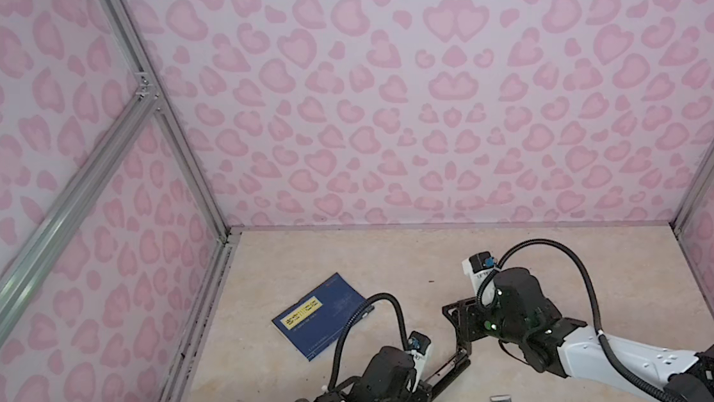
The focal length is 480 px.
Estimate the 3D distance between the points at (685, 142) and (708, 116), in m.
0.070
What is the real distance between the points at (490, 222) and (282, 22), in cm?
66.7
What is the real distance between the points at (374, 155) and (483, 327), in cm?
51.5
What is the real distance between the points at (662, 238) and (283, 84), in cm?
97.6
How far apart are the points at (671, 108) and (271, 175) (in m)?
0.905
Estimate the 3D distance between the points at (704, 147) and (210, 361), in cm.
118.2
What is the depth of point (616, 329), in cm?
104.2
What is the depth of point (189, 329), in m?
1.089
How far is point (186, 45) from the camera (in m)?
0.908
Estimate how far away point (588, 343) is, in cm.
63.1
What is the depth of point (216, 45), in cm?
90.6
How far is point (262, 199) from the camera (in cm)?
119.2
